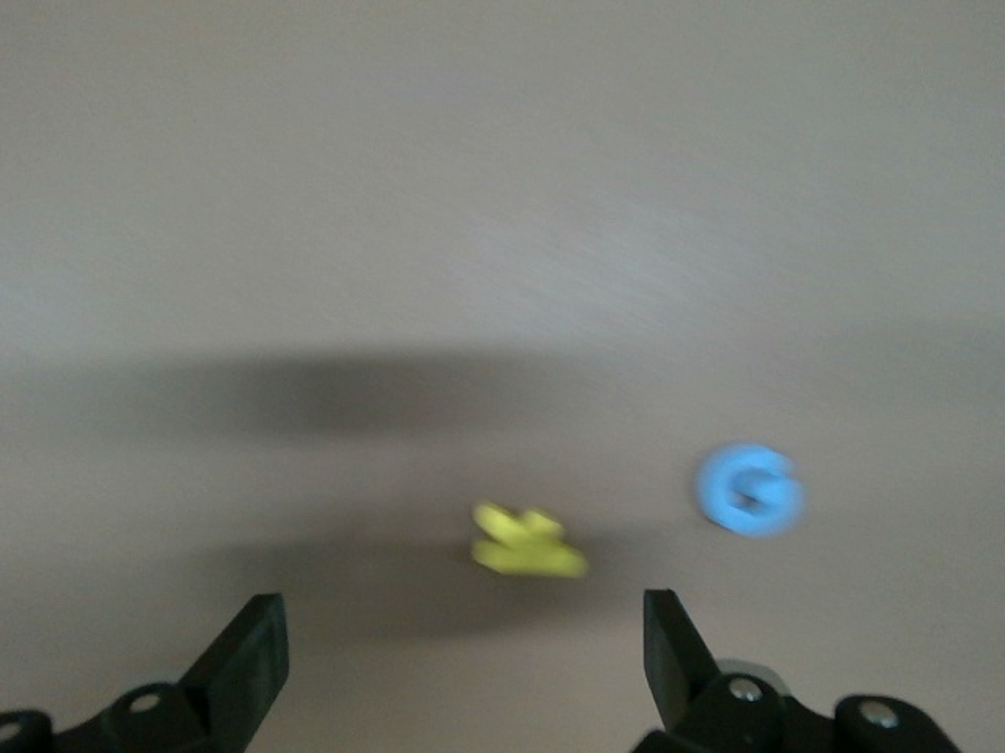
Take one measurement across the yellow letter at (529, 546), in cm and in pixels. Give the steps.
Physical size ≈ 2.4 cm
Edge pixels: (528, 574), (532, 508)
Apparent size = sqrt((532 - 528)^2 + (574 - 508)^2) = 66 px
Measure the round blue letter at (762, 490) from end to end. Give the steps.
Physical size ≈ 4.0 cm
Edge pixels: (696, 490), (803, 490)
Apparent size = 803 - 696 = 107 px
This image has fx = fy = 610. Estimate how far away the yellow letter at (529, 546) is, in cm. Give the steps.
Distance = focal length * physical size / apparent size = 610 * 2.4 / 66 = 22.2 cm
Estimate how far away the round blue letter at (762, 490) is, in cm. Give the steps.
Distance = focal length * physical size / apparent size = 610 * 4.0 / 107 = 22.8 cm
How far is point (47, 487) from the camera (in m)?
0.213
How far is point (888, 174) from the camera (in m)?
0.214
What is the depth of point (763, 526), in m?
0.222
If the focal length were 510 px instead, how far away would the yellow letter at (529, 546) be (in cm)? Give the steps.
Distance = focal length * physical size / apparent size = 510 * 2.4 / 66 = 18.5 cm
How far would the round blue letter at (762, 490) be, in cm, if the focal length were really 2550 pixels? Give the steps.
Distance = focal length * physical size / apparent size = 2550 * 4.0 / 107 = 95.3 cm
